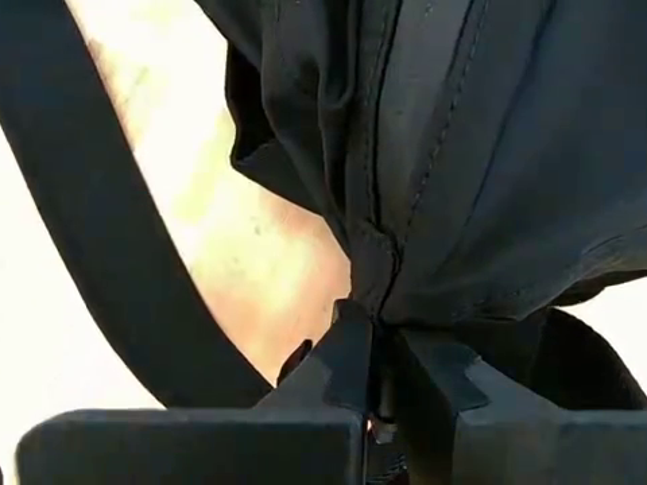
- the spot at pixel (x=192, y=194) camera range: 8.1 in
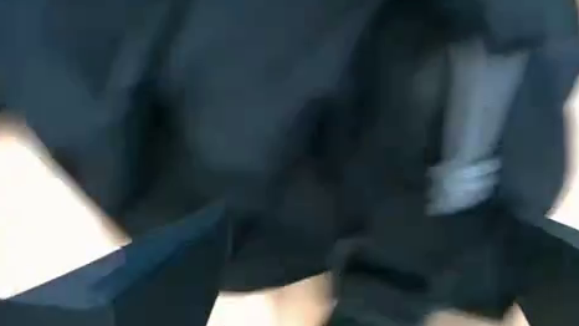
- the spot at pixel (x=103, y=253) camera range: 10.2 in
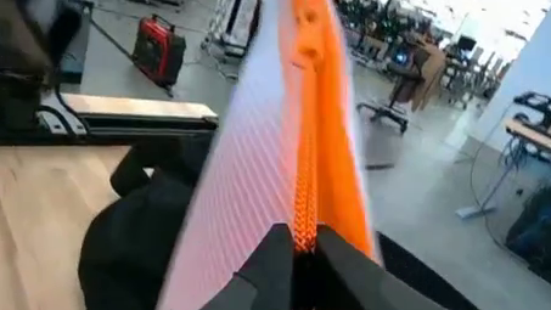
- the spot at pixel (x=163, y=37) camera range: 123.3 in
